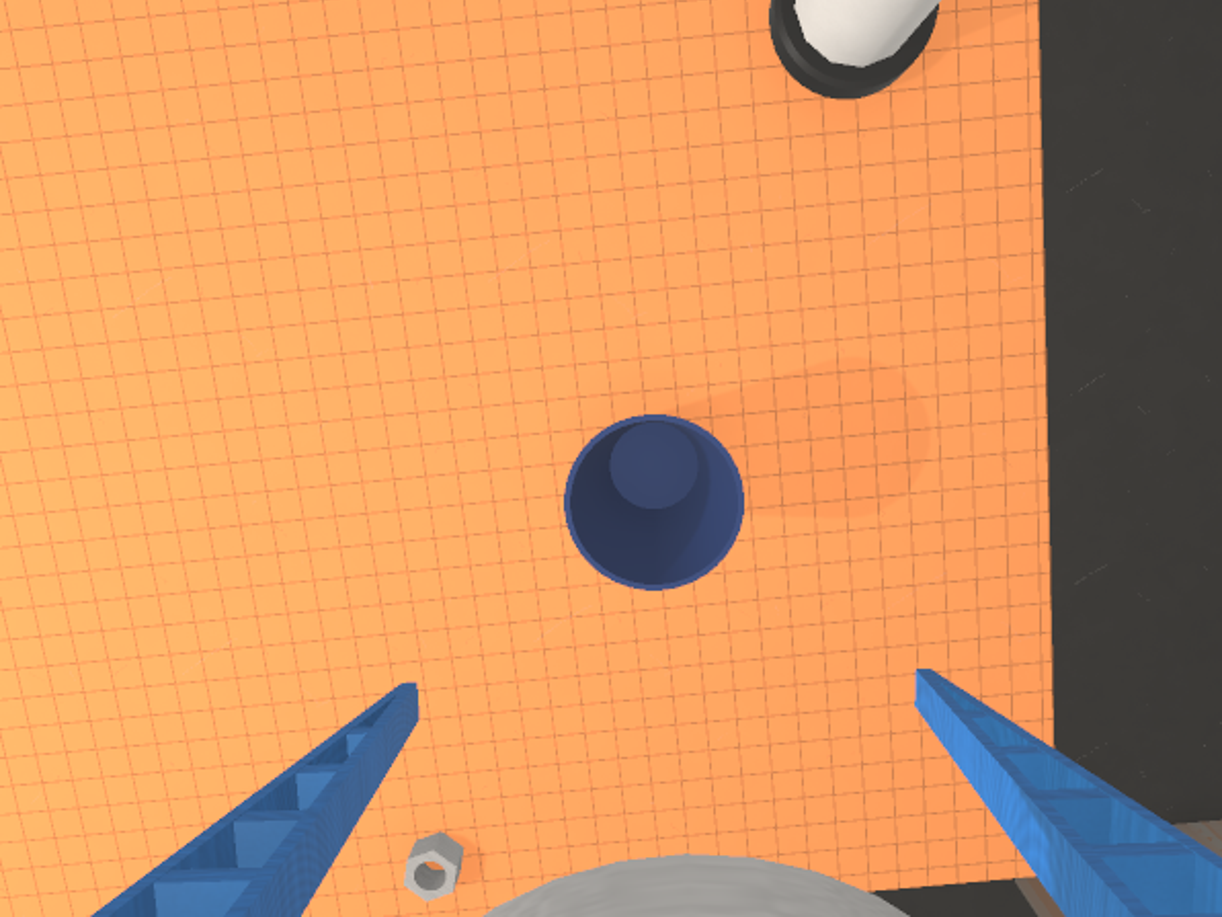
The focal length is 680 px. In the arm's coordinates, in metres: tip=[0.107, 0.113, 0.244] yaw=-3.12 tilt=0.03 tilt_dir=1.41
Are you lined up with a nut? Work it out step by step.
Nut: pixel (427, 876)
Spot straight below the gripper: (657, 457)
Gap right in the image ~ -0.157 m
Gap up in the image ~ -0.276 m
Image right, in the arm's axes = (cos(yaw), sin(yaw)) = (cos(-3.12), sin(-3.12)) = (-1.000, -0.022)
Image up, in the arm's axes = (-sin(yaw), cos(yaw)) = (0.022, -1.000)
Move = gap right * image right + gap up * image up = -0.157 * (-1.000, -0.022) + (-0.276) * (0.022, -1.000) = (0.151, 0.279) m
New position = tip + move = (0.107, 0.113) + (0.151, 0.279) = (0.258, 0.392) m
Length of the move = sqrt(0.151**2 + 0.279**2) = 0.317 m
Lined up (within 0.02 m)? 0.317 >= 0.02, so no
